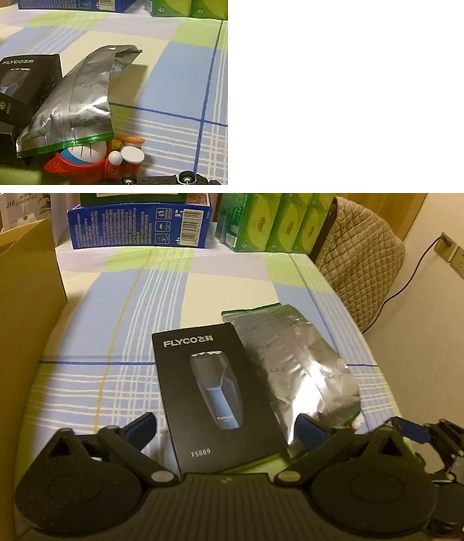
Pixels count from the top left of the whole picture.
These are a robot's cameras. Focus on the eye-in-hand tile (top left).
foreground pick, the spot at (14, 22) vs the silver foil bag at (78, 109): the silver foil bag at (78, 109)
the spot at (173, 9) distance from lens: 18.4 inches
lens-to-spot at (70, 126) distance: 7.0 inches
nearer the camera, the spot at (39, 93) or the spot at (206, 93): the spot at (39, 93)
